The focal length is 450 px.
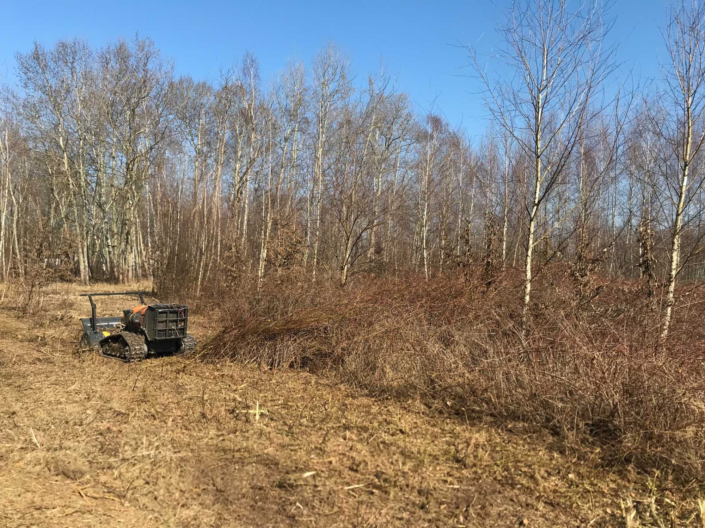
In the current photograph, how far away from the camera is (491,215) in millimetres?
9227

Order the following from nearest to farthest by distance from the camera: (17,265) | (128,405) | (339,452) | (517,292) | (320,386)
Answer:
(339,452)
(128,405)
(320,386)
(517,292)
(17,265)

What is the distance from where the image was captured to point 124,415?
4.60m

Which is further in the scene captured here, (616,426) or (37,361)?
(37,361)

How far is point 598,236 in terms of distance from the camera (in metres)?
16.9

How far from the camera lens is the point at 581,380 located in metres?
4.31

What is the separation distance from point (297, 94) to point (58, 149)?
523 inches

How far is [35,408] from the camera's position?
15.6 ft

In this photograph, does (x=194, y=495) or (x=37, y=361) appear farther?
(x=37, y=361)

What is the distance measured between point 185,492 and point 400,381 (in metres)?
2.95

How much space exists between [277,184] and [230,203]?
196cm

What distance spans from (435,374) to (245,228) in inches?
442

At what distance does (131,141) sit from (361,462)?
22.2 meters

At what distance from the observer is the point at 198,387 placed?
18.8 feet

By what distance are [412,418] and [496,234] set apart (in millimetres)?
5870

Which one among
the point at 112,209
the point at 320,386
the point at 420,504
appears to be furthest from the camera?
the point at 112,209

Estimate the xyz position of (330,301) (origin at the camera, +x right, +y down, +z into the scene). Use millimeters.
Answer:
(-373, 641, 7535)

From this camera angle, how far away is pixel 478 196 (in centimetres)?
2470

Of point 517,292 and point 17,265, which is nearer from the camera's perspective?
point 517,292

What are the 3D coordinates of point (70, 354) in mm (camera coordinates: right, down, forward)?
(-4626, 1494, 7297)

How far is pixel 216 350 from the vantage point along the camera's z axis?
728cm

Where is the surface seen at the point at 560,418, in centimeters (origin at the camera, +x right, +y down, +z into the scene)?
(191, 142, 409)

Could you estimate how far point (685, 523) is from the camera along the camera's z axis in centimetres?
281
